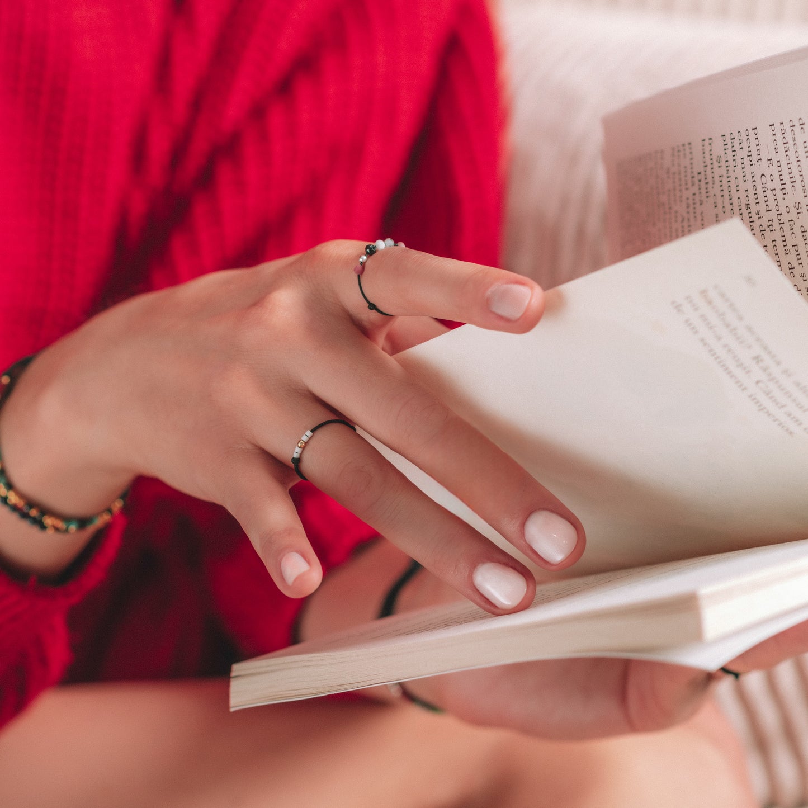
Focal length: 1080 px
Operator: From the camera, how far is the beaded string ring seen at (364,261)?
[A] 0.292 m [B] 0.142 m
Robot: A
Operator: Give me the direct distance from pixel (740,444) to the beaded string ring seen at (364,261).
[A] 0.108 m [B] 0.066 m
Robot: A
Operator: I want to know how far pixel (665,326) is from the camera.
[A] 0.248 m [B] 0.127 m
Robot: A
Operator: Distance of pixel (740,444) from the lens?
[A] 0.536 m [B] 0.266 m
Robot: B
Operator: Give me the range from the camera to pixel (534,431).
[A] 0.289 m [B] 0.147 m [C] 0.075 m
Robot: A
